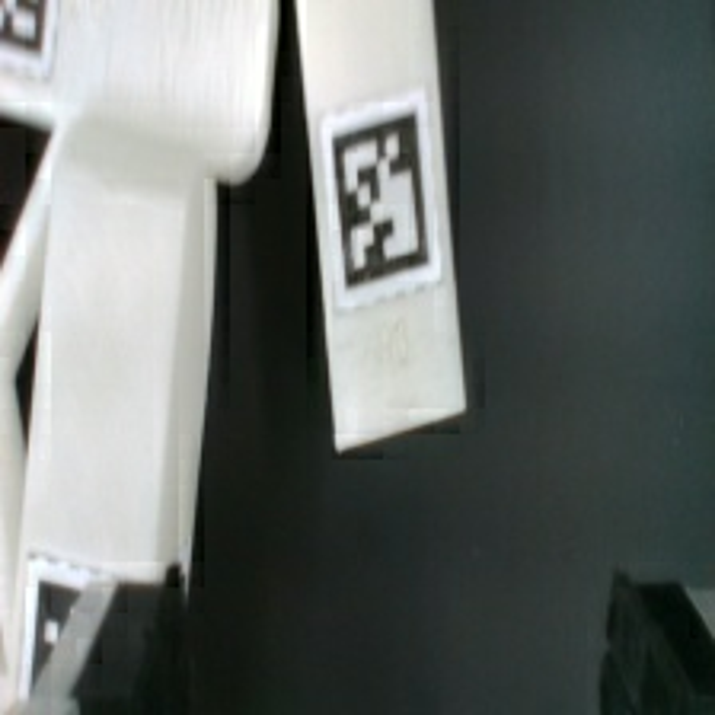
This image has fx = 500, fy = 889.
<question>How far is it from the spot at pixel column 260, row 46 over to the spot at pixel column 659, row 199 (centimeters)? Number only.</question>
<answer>11.6</answer>
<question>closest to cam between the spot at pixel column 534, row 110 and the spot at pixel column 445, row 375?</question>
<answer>spot at pixel column 445, row 375</answer>
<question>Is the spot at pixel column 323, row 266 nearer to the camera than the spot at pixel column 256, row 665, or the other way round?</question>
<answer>spot at pixel column 323, row 266</answer>
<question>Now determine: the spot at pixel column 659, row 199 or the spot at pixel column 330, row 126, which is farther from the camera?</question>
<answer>spot at pixel column 659, row 199</answer>
